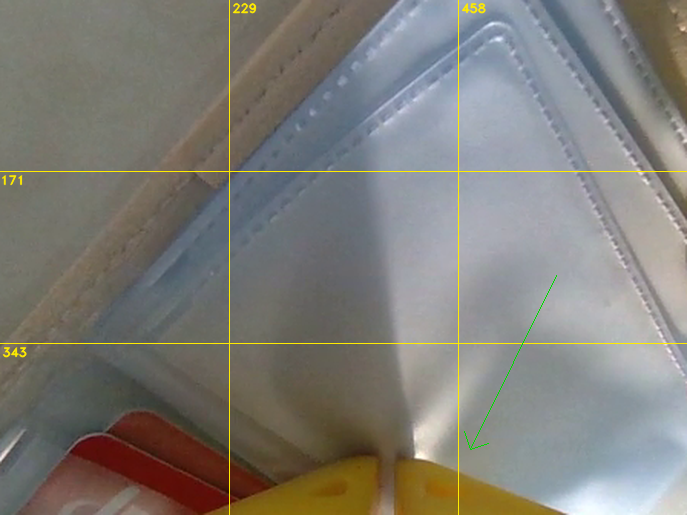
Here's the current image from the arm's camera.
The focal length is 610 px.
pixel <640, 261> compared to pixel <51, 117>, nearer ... Pixel <51, 117>
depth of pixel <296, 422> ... 3.4 inches
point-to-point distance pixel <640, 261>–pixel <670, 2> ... 1.4 inches
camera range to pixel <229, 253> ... 3.0 inches
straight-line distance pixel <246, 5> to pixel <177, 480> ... 2.5 inches
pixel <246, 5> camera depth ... 2.7 inches
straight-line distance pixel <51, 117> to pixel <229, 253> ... 1.0 inches
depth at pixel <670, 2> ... 3.1 inches
